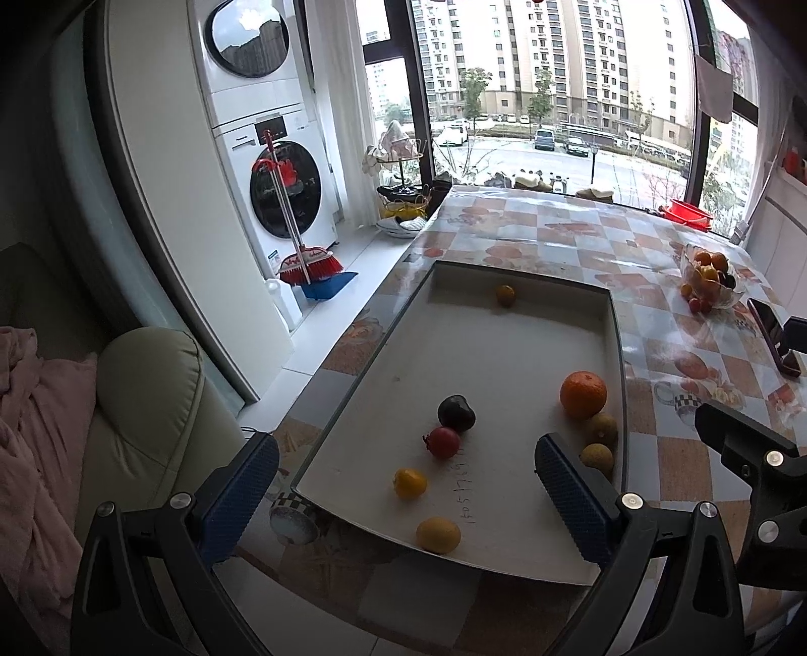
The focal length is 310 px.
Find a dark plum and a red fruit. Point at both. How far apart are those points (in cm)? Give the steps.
Dark plum: at (455, 413), depth: about 21.2 cm
Red fruit: at (443, 442), depth: about 20.0 cm
Offset in the image plane: about 2.0 cm
Depth offset = 21.2 - 20.0 = 1.2 cm
Distance = sqrt(offset in the image plane^2 + depth offset^2) = sqrt(2.0^2 + 1.2^2) = 2.3 cm
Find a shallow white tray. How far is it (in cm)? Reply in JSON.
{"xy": [510, 347], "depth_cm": 27.8}
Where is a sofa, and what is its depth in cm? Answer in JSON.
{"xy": [147, 419], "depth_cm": 37.5}
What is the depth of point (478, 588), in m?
0.14
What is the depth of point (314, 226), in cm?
149.6
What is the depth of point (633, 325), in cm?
27.9
